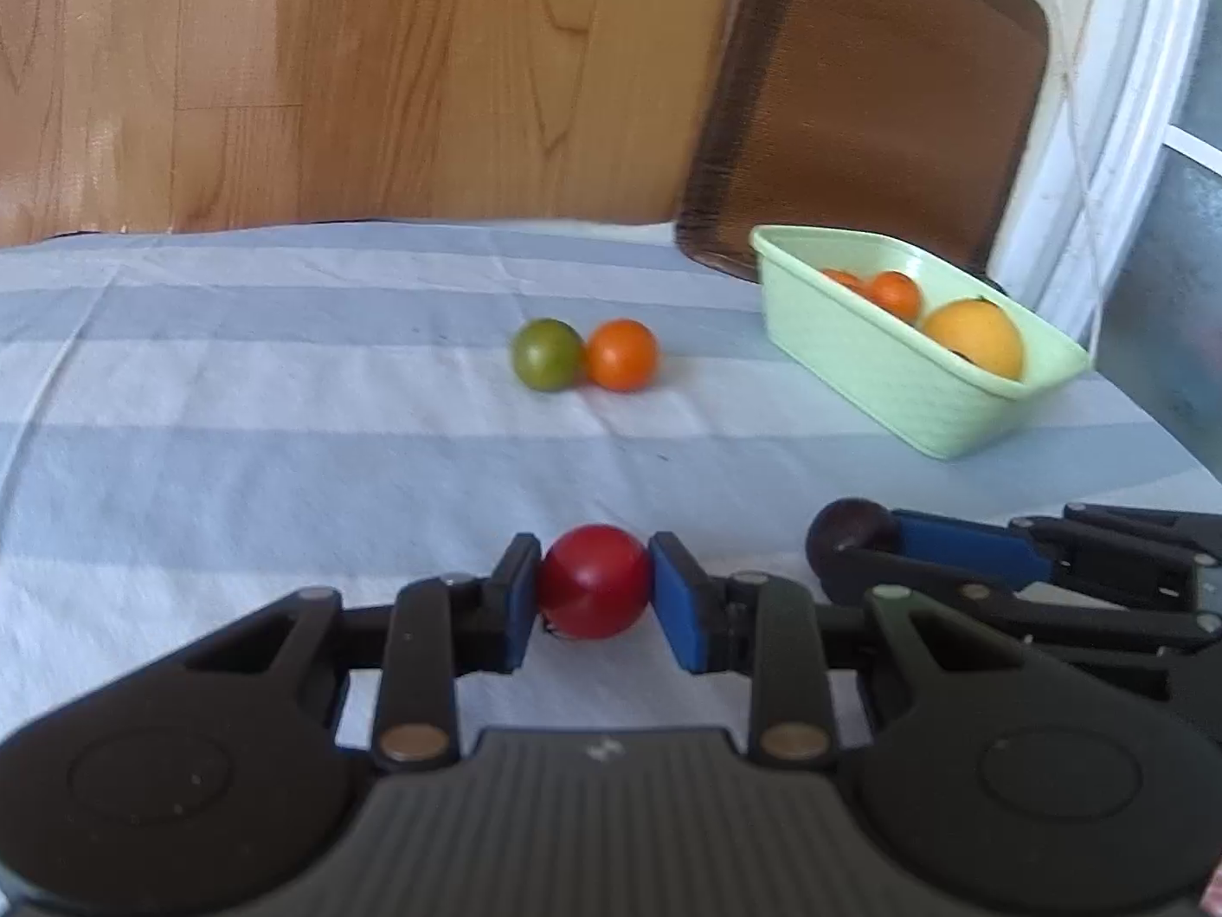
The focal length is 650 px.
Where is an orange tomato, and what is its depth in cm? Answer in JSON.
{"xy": [623, 352], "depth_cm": 25.3}
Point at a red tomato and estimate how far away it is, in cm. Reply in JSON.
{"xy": [594, 575], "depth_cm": 13.8}
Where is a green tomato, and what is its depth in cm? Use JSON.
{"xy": [546, 348], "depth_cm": 24.4}
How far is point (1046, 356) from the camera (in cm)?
32.8
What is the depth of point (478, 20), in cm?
35.1
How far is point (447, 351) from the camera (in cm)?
26.6
